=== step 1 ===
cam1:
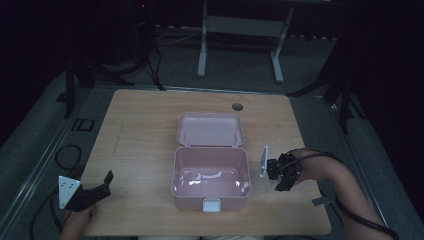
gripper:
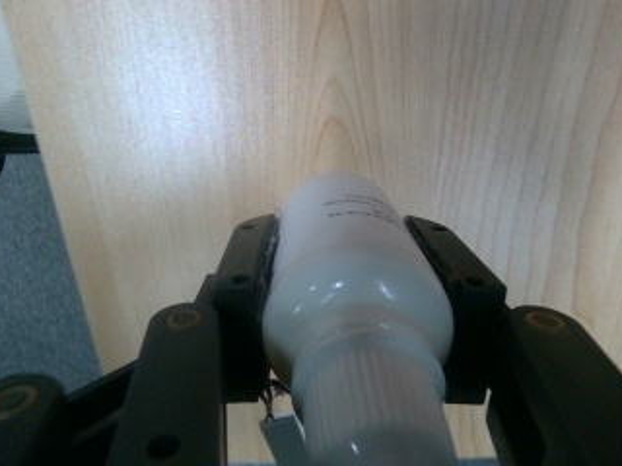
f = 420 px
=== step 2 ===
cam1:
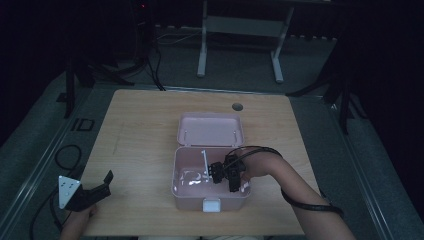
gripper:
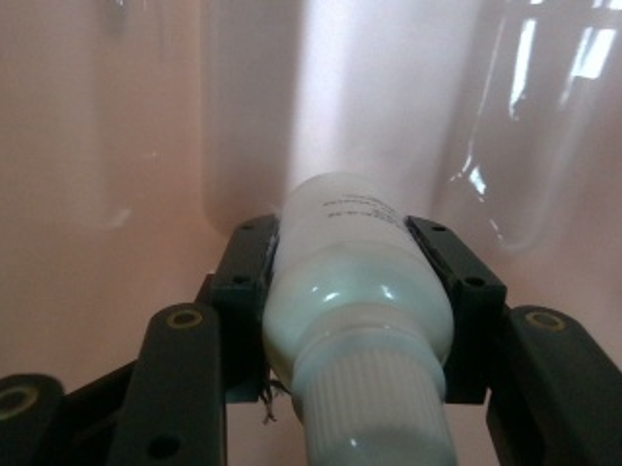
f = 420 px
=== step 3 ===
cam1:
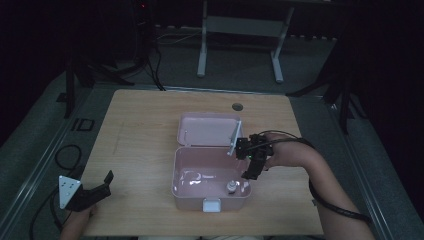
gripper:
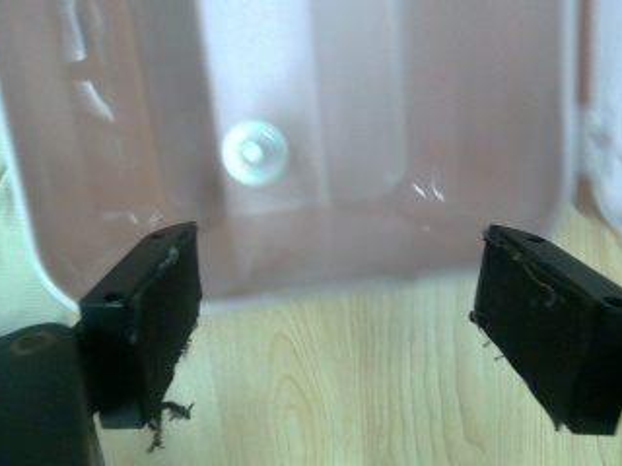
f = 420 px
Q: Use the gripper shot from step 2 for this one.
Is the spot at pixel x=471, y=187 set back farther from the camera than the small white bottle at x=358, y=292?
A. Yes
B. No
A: A
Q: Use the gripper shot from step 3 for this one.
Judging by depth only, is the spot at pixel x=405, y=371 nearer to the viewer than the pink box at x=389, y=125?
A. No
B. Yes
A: A
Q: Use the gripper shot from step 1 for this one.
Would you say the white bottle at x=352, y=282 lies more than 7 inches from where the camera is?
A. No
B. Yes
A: A
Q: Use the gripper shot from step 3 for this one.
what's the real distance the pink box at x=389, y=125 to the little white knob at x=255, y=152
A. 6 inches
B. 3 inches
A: B
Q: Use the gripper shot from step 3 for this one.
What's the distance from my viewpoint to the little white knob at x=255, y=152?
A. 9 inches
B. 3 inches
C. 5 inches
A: A
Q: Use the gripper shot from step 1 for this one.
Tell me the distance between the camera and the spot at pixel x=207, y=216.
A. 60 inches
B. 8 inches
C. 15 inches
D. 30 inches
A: B
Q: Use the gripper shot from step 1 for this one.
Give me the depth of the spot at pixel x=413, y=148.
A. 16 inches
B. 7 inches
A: B
